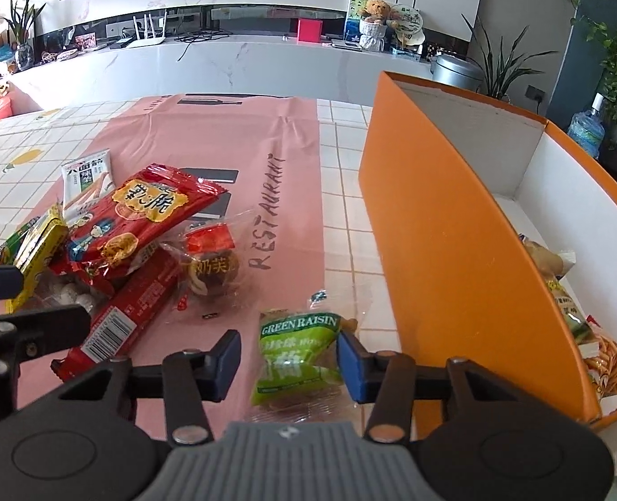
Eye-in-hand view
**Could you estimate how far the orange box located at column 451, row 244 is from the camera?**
It's 151 mm away.

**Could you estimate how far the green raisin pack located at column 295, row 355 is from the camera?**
It's 130 mm away.

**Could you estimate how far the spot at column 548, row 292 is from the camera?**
It's 87 mm away.

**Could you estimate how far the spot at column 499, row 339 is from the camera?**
It's 109 mm away.

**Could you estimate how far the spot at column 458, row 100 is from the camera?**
It's 276 mm away.

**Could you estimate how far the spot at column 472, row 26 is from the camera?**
It's 1439 mm away.

